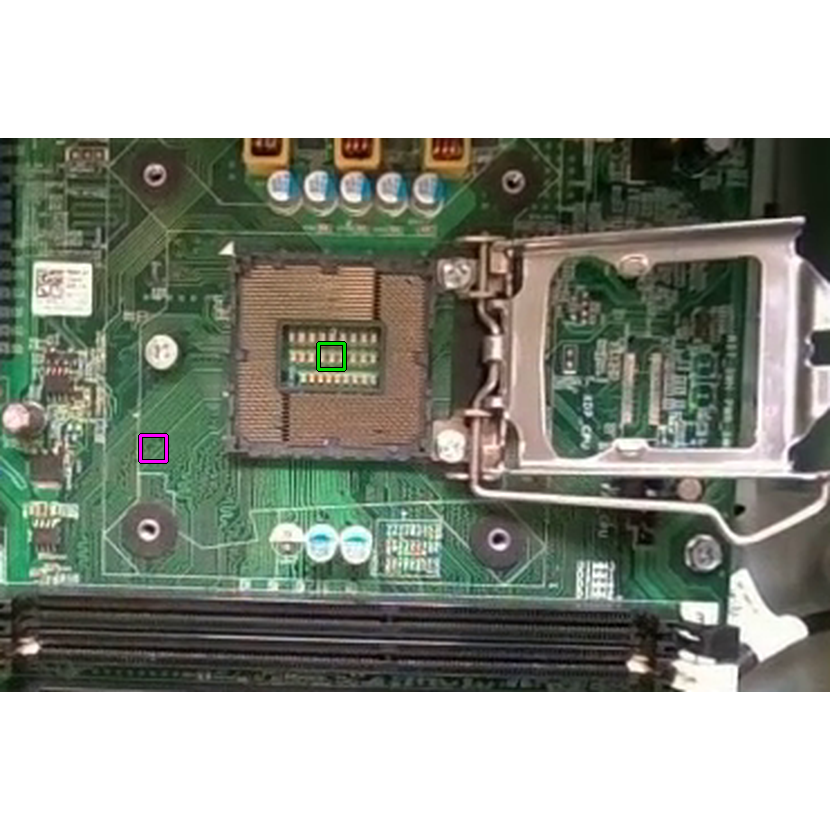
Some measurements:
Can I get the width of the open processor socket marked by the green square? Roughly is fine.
4 centimeters
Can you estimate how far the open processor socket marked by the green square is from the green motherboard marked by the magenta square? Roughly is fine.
4 centimeters
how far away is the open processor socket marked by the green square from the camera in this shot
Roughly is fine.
19 centimeters
